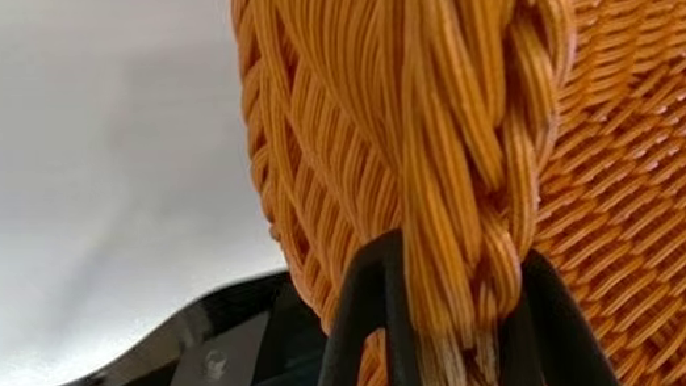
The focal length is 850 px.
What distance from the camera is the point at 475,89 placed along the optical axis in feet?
0.313

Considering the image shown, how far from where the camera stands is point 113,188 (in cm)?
25.7

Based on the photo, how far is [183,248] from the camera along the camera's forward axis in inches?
11.33

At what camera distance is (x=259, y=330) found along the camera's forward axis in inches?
16.55

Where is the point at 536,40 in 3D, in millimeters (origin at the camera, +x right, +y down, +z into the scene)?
(22, -17, 96)

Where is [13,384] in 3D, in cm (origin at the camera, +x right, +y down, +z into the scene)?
(-10.4, 6.1, 26.9)

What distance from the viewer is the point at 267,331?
421 mm

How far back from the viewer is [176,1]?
9.51 inches

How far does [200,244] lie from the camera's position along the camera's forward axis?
292 millimetres

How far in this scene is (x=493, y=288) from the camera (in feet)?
0.352

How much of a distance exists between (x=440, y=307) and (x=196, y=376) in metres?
0.297

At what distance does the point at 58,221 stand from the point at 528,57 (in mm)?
186

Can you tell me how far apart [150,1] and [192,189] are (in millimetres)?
65

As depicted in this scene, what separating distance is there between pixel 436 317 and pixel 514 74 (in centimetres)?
3.2

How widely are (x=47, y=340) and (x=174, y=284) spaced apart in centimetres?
4.5

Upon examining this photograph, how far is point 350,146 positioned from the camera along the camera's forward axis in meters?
0.134

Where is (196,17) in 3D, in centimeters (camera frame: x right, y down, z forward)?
(-4.0, -4.8, 24.8)
